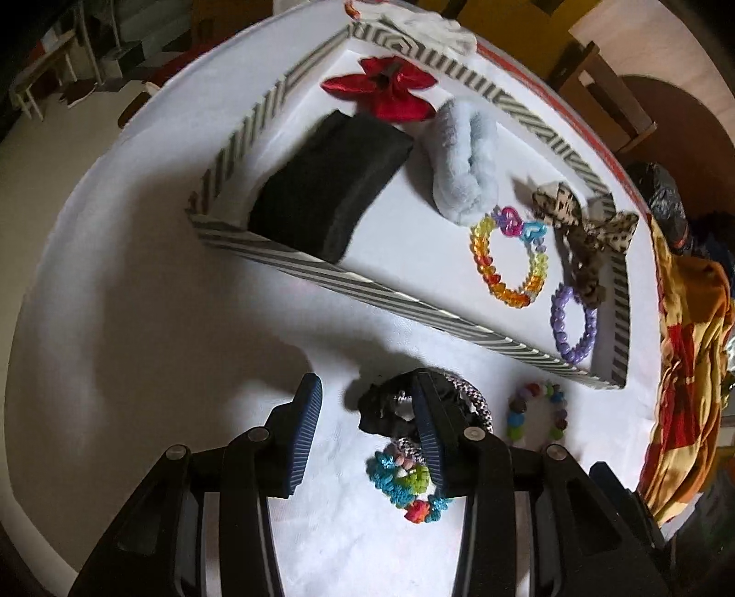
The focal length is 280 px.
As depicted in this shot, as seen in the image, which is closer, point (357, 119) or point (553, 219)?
point (357, 119)

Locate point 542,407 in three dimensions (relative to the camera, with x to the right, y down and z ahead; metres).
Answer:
(0.129, 0.074, 0.172)

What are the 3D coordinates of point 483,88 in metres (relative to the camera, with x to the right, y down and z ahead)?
(0.105, -0.201, 0.184)

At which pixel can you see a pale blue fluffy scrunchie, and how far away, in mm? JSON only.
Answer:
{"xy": [464, 160], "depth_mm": 132}

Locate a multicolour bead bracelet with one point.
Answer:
(537, 411)

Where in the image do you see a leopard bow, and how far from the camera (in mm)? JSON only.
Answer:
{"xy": [584, 225], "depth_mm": 198}

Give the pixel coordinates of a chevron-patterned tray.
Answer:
(348, 286)

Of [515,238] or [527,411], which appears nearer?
[527,411]

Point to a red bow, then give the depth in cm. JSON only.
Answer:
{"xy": [381, 90], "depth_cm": 15.0}

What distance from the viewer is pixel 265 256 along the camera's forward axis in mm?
119

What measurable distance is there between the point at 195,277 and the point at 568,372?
0.764 feet

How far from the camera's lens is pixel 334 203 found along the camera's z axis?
0.378ft

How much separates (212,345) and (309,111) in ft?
0.518

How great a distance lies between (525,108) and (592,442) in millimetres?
335

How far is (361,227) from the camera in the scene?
0.150 m

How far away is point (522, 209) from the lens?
197mm

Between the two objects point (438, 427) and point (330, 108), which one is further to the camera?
point (330, 108)

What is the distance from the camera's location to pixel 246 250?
0.118 m

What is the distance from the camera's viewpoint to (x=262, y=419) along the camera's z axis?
4.74 inches

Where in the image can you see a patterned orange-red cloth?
[689,367]

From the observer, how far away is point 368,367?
0.458ft

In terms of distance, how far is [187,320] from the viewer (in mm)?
117

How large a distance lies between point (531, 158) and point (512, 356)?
7.93 inches
